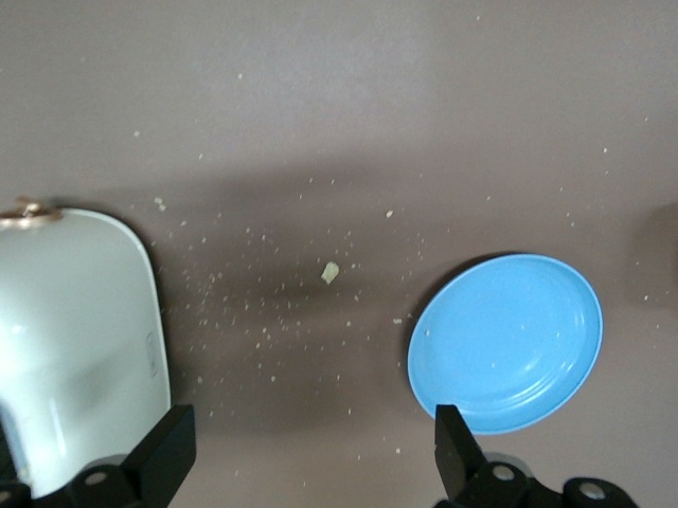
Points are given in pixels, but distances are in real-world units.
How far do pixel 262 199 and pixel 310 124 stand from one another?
75 mm

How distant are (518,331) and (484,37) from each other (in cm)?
27.6

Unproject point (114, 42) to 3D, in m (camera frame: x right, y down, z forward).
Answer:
(-0.170, -0.161, 0.303)

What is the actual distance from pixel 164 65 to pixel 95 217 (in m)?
0.130

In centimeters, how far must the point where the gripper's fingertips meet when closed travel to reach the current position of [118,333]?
18.6

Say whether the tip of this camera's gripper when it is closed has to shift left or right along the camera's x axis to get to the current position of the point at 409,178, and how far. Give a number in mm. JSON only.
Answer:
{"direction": "right", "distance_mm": 69}

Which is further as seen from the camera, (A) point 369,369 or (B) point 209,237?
(A) point 369,369

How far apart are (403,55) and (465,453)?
306mm

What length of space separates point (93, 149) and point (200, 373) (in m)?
0.220

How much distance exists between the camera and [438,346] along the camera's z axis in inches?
16.14

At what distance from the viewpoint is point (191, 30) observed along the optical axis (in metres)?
0.306

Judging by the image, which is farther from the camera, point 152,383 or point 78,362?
point 152,383

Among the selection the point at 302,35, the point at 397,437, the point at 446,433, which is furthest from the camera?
the point at 397,437

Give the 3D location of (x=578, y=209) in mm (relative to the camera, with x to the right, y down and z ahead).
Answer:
(225, -47, 388)

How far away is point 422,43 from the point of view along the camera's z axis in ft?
1.074

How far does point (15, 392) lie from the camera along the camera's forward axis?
208mm

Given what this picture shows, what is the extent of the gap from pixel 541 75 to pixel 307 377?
0.349 meters

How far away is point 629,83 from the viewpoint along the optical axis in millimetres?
356

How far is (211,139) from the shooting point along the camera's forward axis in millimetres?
332

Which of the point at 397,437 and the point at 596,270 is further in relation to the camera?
the point at 397,437

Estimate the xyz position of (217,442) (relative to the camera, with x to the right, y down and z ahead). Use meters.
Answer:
(-0.130, 0.192, 0.425)

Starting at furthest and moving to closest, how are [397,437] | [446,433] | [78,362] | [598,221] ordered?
1. [397,437]
2. [598,221]
3. [78,362]
4. [446,433]

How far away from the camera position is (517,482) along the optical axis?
3.94 inches

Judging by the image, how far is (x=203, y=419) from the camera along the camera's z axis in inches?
16.30

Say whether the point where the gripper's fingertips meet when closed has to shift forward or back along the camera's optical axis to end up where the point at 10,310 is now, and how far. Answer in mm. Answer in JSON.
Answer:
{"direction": "forward", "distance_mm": 39}

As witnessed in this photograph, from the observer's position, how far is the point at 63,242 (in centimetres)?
26.5

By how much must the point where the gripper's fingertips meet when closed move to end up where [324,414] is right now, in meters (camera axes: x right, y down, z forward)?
(-0.008, 0.101, 0.264)
